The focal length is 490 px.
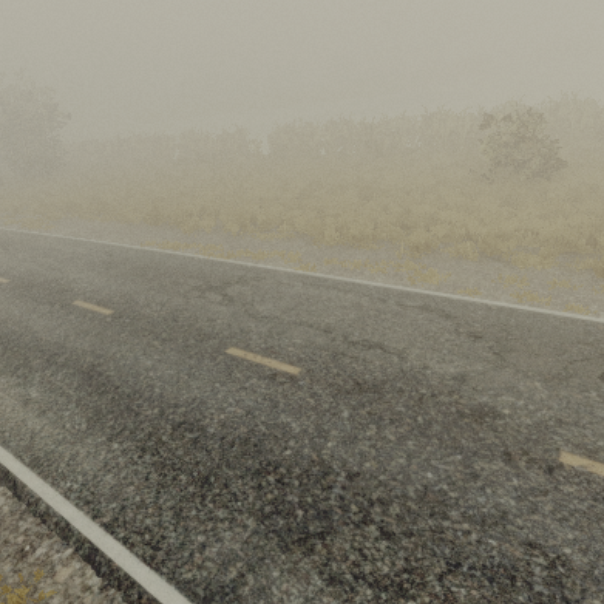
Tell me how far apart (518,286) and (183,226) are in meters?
10.2

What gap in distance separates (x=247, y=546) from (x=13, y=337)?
7.58m

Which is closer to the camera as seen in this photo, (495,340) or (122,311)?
(495,340)

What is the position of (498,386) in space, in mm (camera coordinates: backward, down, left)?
(-7139, 1135, -2585)

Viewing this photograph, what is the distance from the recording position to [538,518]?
5.25m

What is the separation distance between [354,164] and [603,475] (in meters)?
17.5

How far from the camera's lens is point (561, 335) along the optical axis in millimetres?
8265

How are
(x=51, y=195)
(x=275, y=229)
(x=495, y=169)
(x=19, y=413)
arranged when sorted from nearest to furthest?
1. (x=19, y=413)
2. (x=275, y=229)
3. (x=495, y=169)
4. (x=51, y=195)

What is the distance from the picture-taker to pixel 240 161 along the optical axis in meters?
26.0

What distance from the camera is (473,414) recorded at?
6.65 metres

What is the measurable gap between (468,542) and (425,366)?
297 cm

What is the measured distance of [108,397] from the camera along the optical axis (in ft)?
25.1

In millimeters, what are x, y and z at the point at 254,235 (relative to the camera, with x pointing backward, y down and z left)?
(-15076, -2053, 1529)

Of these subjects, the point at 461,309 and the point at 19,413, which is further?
the point at 461,309

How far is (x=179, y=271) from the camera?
12516mm

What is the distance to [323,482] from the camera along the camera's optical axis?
581cm

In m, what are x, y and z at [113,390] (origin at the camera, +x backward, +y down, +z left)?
(-7.83, 1.45, 3.12)

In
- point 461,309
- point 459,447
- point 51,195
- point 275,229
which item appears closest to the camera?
point 459,447

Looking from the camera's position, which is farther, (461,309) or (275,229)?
(275,229)

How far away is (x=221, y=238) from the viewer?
15.3 m
